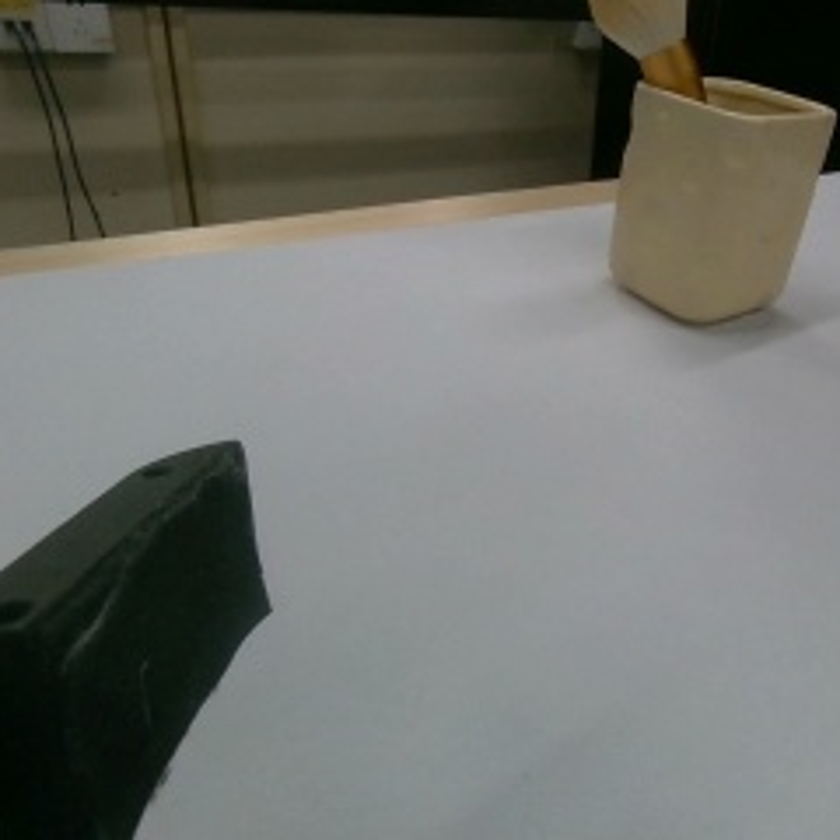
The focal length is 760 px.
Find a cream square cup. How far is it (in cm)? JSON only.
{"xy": [726, 155], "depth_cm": 35.1}
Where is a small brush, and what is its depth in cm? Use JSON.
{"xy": [670, 68], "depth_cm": 36.8}
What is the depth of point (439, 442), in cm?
29.5
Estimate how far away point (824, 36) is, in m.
1.166
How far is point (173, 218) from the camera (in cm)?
143.1
